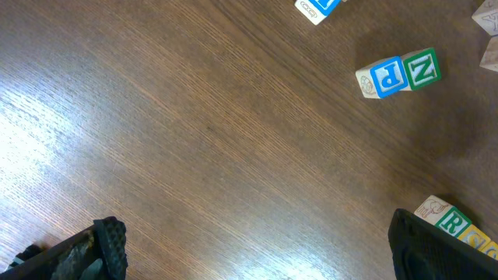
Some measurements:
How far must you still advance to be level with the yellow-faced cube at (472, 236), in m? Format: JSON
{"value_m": 0.121}
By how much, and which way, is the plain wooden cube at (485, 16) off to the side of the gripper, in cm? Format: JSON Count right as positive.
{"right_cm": 23.0}
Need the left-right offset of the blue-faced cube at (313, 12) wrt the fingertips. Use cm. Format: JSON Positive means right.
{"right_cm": 5.9}
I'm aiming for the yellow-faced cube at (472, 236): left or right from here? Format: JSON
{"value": "right"}
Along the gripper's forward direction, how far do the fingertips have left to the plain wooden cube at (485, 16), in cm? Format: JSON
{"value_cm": 20.2}
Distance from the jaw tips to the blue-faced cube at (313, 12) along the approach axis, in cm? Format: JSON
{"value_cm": 18.5}
